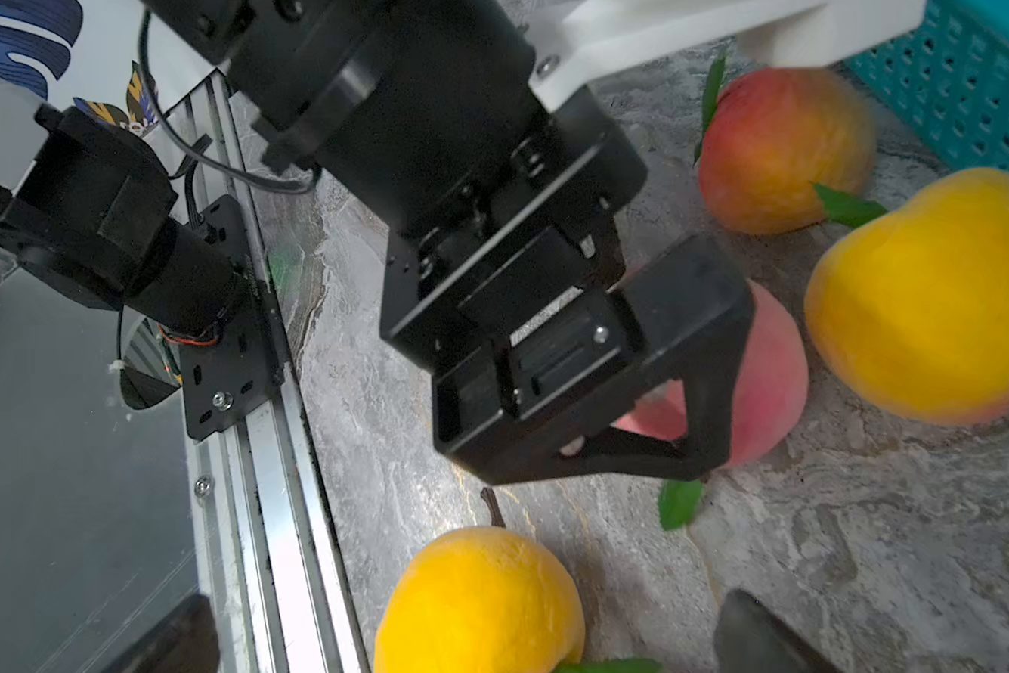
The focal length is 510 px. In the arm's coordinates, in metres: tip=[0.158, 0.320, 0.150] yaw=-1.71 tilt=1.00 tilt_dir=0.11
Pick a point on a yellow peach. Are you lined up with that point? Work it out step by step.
Yellow peach: pixel (475, 644)
Going straight down, the gripper lands at: (576, 625)
Gap right in the picture ≈ -0.028 m
Gap up in the picture ≈ -0.005 m
Picture right, in the arm's axes = (cos(yaw), sin(yaw)) = (cos(-1.71), sin(-1.71)) = (-0.139, -0.990)
Picture up, in the arm's axes = (-sin(yaw), cos(yaw)) = (0.990, -0.139)
Move = gap right × picture right + gap up × picture up = -0.028 × (-0.139, -0.990) + (-0.005) × (0.990, -0.139) = (-0.001, 0.028) m
Goal = tip + move = (0.158, 0.320) + (-0.001, 0.028) = (0.157, 0.348) m
Distance to move = √((-0.001)² + 0.028²) = 0.028 m
Lined up (within 0.02 m)? 0.028 ≥ 0.02, so no
